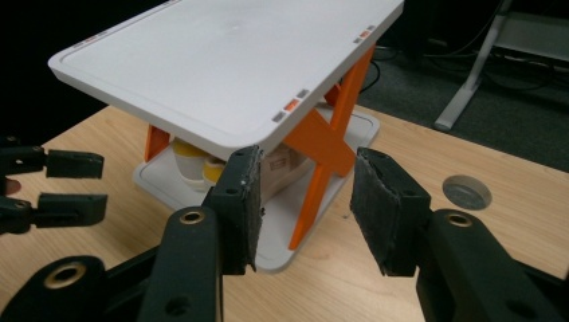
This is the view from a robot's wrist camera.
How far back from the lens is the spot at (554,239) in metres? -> Estimated at 0.280m.
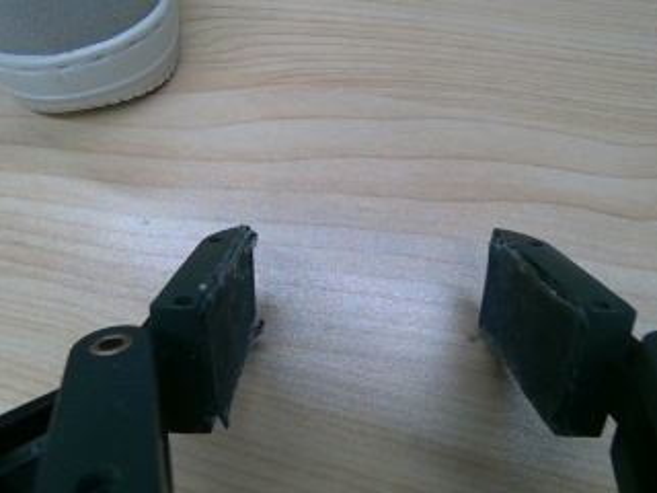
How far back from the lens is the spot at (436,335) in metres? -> Estimated at 0.106m.
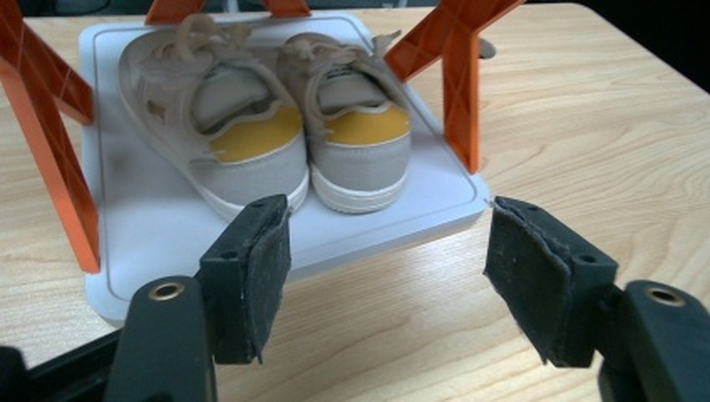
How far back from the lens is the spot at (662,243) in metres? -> Estimated at 0.264m.
